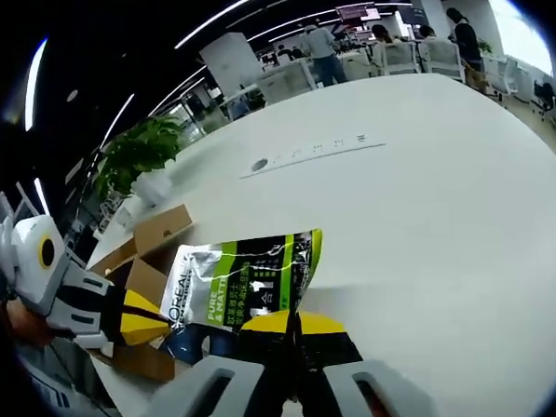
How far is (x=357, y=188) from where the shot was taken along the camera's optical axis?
24.6 centimetres

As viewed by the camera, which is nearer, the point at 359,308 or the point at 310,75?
the point at 359,308

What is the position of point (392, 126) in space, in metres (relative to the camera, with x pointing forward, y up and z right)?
(0.316, 0.167, 0.221)

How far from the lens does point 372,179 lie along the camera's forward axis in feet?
0.802

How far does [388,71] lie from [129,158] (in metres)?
2.504

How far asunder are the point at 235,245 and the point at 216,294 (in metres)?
0.045

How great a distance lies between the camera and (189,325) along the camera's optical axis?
0.444ft

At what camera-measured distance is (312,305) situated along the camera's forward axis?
0.167 meters

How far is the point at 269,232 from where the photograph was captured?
0.861ft

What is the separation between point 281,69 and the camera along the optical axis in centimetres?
132.7

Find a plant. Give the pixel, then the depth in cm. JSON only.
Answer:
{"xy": [142, 153], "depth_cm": 50.4}

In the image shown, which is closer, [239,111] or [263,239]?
[263,239]

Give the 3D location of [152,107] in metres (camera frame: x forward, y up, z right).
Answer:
(4.472, 3.079, -3.820)

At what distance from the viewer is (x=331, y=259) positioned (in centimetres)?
19.3

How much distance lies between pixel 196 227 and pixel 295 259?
287 millimetres

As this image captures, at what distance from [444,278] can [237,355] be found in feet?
0.569

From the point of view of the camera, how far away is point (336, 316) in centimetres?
14.9

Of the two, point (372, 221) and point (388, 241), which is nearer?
point (388, 241)
